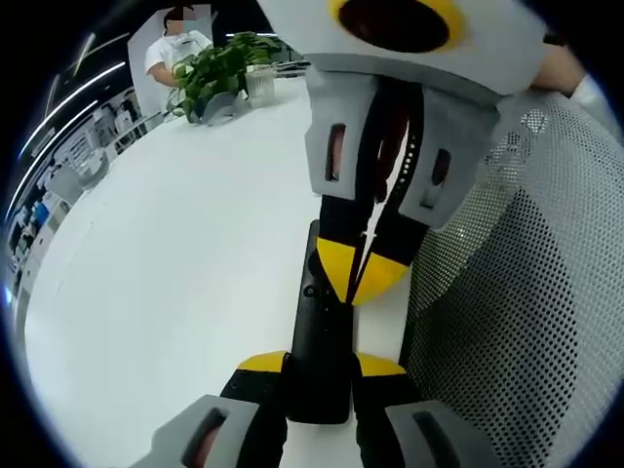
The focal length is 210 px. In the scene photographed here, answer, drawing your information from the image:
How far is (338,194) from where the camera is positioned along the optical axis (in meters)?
0.095

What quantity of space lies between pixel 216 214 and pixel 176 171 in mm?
191

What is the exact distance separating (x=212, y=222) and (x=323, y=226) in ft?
0.497

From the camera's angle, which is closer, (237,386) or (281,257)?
(237,386)

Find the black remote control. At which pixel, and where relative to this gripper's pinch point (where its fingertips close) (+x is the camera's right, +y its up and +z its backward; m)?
[318, 336], offset (0.000, -0.004, 0.001)

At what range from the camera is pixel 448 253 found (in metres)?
0.164

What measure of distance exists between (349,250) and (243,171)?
0.736 feet

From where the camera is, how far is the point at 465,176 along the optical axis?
0.067 m

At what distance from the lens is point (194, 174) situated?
266 mm

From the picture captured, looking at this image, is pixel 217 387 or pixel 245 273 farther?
pixel 245 273

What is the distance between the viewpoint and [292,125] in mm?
362

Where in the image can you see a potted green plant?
[215,74]

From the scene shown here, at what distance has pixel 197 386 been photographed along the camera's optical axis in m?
0.104

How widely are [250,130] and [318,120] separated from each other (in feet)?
1.229

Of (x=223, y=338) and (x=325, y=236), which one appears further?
(x=223, y=338)

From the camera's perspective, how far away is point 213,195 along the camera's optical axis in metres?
0.227

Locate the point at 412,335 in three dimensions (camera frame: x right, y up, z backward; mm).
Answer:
(67, -63, -133)

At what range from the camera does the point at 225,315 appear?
0.139m

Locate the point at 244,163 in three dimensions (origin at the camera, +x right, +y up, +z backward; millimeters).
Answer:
(-117, 129, -270)

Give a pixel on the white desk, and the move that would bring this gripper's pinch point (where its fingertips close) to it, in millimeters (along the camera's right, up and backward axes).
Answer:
(165, 273), offset (-154, 28, -35)
